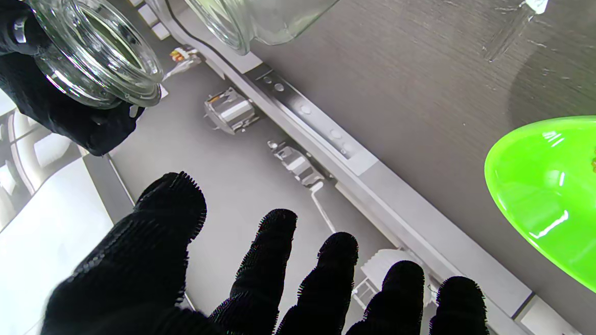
What's the depth of the surface at (x=10, y=50) in this frame in m?
=> 0.18
So how far away from us is the surface at (x=342, y=94) in this picture in m?
=> 0.48
With the surface at (x=113, y=18) as zero, what's the depth of the surface at (x=486, y=251) in m?
=> 0.26
please estimate depth for the surface at (x=581, y=275)
[m]
=> 0.21
What distance is the surface at (x=90, y=100) from the camera at in m?
=> 0.21
In this picture, how far from the camera is the surface at (x=565, y=176) in m?
=> 0.21
